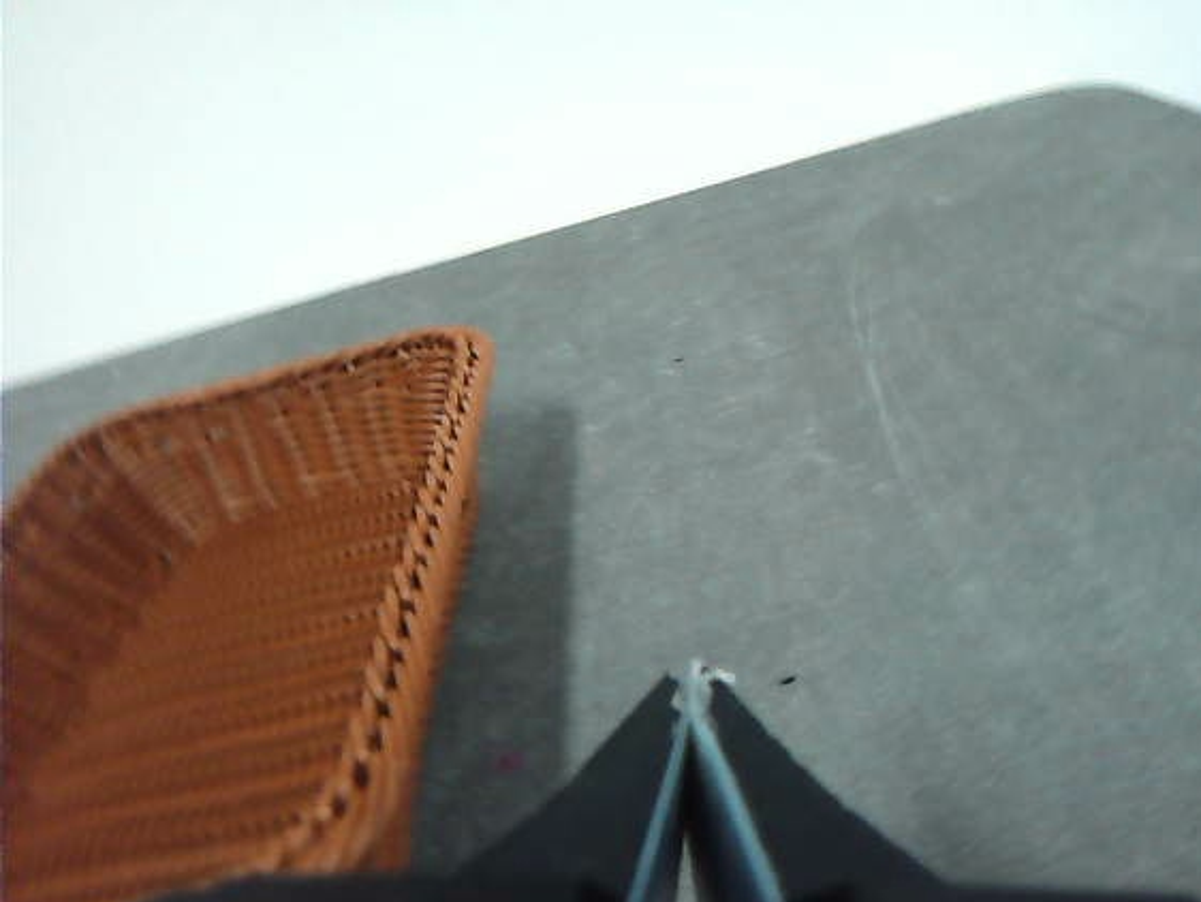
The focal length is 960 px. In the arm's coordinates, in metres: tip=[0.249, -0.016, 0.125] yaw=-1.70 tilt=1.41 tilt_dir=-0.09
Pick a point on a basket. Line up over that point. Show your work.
Basket: pixel (216, 580)
Going straight down, the gripper lands: below the picture
Gap right in the picture ~ -0.225 m
Gap up in the picture ~ 0.223 m
Picture right, in the arm's axes = (cos(yaw), sin(yaw)) = (cos(-1.70), sin(-1.70)) = (-0.129, -0.992)
Picture up, in the arm's axes = (-sin(yaw), cos(yaw)) = (0.992, -0.129)
Move = gap right * picture right + gap up * picture up = -0.225 * (-0.129, -0.992) + 0.223 * (0.992, -0.129) = (0.250, 0.194) m
New position = tip + move = (0.249, -0.016) + (0.250, 0.194) = (0.499, 0.178) m
Distance to move = sqrt(0.250**2 + 0.194**2) = 0.316 m
Lined up before the move (within 0.02 m)? 0.316 >= 0.02, so no
